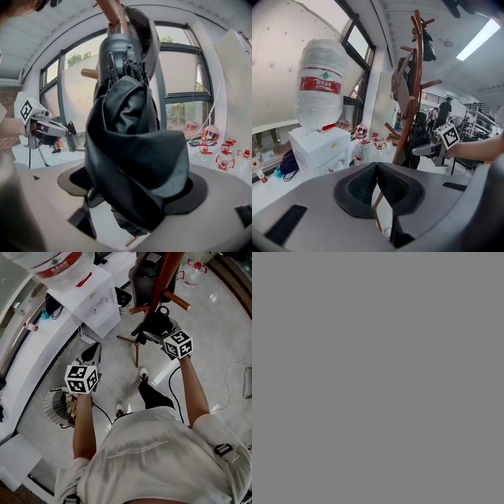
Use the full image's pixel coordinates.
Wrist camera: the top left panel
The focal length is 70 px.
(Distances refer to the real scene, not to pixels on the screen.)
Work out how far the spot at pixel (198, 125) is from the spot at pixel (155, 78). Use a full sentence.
The 3D distance between the spot at pixel (198, 125) and the spot at pixel (155, 78) comes to 1.184 m.

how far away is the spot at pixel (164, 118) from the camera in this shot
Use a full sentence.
The spot at pixel (164, 118) lies at roughly 0.922 m from the camera.

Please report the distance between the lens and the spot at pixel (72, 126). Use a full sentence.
The spot at pixel (72, 126) lies at roughly 1.247 m from the camera.

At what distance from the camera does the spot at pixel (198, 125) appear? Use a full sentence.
The depth of the spot at pixel (198, 125) is 1.062 m.

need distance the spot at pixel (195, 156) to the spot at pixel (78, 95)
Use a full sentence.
The straight-line distance between the spot at pixel (195, 156) and the spot at pixel (78, 95) is 1.915 m.

